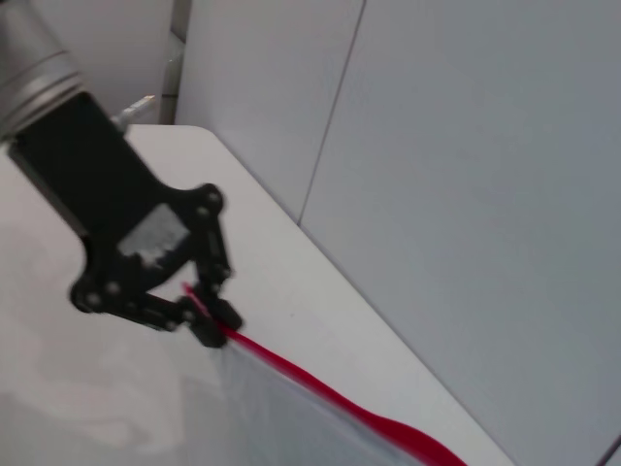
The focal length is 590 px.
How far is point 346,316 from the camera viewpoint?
0.570 m

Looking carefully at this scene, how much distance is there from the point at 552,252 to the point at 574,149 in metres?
0.075

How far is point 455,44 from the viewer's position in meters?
0.481

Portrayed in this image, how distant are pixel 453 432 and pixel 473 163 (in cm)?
21.8

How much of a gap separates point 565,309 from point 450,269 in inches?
4.18

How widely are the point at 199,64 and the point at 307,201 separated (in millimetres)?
331

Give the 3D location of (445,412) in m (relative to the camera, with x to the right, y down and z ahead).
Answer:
(0.108, 0.149, 0.497)

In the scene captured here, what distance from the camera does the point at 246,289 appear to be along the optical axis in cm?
56.3

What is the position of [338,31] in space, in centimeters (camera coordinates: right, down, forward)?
(2.1, -20.5, 59.8)

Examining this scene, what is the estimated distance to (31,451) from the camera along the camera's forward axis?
14.49 inches

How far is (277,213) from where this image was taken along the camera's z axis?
2.319 feet

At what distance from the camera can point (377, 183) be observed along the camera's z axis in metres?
0.572

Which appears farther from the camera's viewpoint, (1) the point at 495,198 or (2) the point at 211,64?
(2) the point at 211,64

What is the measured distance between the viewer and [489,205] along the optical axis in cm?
46.8

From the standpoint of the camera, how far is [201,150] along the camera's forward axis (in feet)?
2.606

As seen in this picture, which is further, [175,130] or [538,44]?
[175,130]

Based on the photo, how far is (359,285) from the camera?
0.615 meters

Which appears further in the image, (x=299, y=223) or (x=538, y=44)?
(x=299, y=223)

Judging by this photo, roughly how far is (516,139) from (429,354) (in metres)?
0.212

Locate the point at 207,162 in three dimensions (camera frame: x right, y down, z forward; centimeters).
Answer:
(-14.4, -9.4, 77.1)

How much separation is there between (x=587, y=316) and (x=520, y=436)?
119mm
